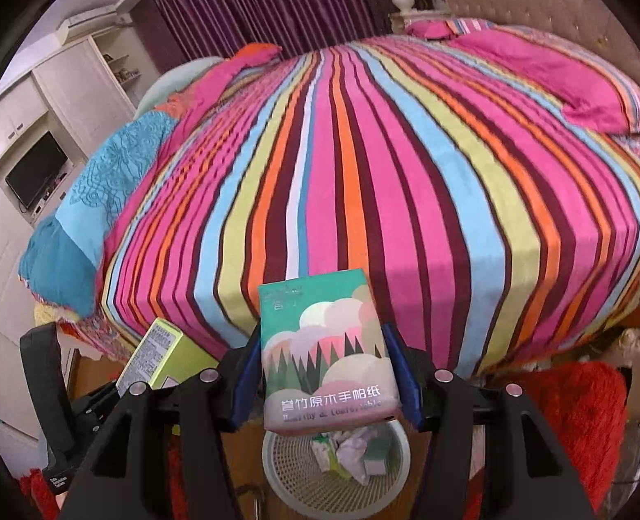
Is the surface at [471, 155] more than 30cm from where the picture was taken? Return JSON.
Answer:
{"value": false}
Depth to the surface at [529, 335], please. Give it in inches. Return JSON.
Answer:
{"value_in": 8.4}
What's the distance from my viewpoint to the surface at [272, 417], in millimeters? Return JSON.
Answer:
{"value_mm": 78}
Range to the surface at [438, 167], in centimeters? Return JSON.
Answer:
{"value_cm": 21.3}
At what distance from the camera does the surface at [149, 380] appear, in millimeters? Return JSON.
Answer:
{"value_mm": 140}
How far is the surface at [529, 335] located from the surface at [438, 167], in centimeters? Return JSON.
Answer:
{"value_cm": 22.7}
